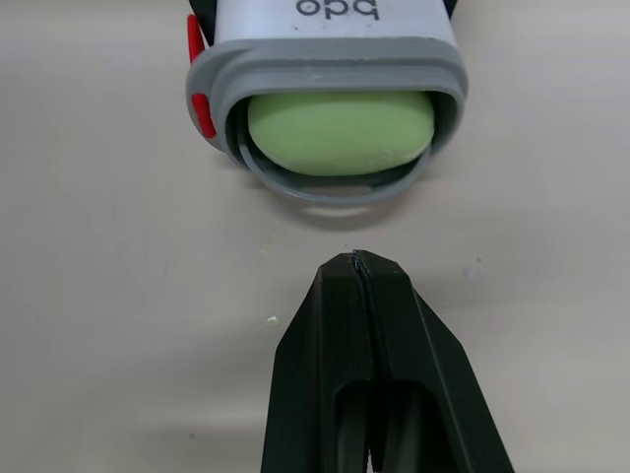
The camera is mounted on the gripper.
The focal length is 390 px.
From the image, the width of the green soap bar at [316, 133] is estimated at 2.2 centimetres.
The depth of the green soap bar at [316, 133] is 9.8 centimetres.
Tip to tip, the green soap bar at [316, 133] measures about 4.8 centimetres.
